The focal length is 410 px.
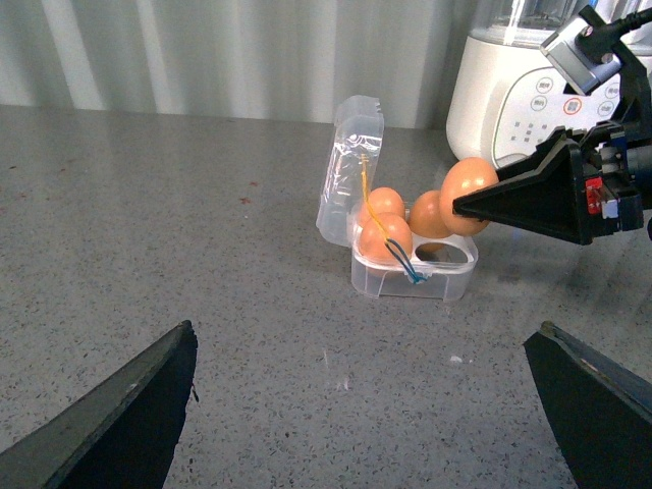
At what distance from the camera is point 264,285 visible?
33.3 cm

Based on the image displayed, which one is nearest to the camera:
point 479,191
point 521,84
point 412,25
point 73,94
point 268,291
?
point 479,191

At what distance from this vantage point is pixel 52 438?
6.3 centimetres

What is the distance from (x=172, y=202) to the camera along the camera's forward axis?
452mm

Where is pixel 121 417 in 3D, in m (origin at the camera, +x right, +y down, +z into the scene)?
(-0.035, 0.028, 0.069)

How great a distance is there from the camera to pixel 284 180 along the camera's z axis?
1.699 ft

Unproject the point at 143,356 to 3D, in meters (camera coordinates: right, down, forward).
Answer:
(-0.038, 0.022, 0.084)

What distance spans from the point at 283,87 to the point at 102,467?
0.731m

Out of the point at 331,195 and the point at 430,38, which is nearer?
the point at 331,195

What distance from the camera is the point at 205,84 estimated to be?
2.358ft

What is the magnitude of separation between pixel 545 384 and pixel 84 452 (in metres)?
0.094

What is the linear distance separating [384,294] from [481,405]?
4.38 inches

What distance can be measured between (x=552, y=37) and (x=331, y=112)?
1.732 ft

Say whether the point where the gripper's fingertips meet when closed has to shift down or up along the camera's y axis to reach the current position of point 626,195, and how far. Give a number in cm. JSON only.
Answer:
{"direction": "up", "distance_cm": 5.3}

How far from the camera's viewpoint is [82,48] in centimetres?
69.1

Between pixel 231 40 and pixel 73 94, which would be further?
pixel 73 94

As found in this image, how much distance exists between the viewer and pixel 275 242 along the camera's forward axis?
38.9 cm

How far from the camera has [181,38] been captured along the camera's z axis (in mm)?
678

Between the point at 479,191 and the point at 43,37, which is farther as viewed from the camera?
the point at 43,37

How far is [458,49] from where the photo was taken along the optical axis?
676 mm

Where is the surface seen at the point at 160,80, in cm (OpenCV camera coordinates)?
(-29.3, -30.1, 71.7)

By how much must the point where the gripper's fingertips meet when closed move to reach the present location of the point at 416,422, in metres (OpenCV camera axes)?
(0.043, 0.077, 0.131)

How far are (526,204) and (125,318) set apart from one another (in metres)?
0.287

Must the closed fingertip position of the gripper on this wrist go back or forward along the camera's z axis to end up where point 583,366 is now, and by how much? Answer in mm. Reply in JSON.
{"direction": "back", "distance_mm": 20}

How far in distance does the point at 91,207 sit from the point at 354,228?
29.8 centimetres

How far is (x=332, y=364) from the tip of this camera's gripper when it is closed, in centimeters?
17.3

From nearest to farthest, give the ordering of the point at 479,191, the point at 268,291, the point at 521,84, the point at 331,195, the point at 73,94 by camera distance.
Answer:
the point at 479,191 → the point at 331,195 → the point at 268,291 → the point at 521,84 → the point at 73,94
